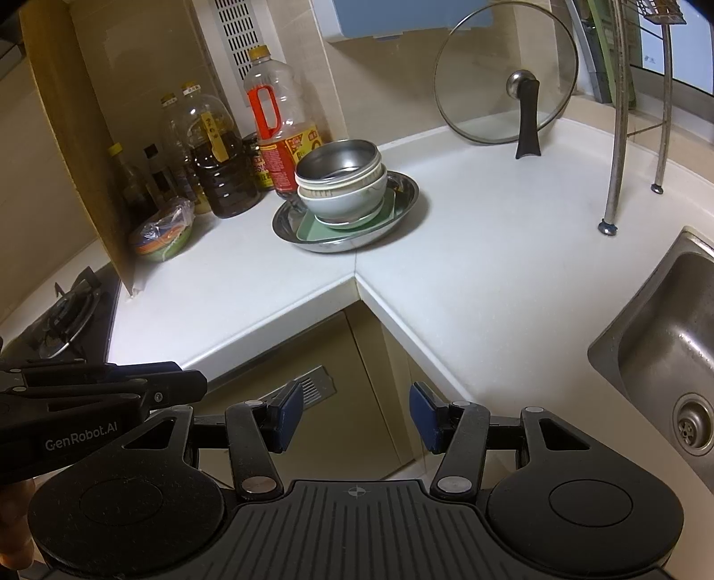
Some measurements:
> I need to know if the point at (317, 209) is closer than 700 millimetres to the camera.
Yes
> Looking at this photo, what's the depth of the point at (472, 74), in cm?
52.0 centimetres
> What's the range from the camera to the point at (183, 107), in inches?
19.3 inches
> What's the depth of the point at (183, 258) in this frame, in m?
0.555 metres
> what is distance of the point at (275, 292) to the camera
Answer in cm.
40.8 centimetres
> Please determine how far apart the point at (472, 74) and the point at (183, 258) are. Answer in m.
0.668 metres
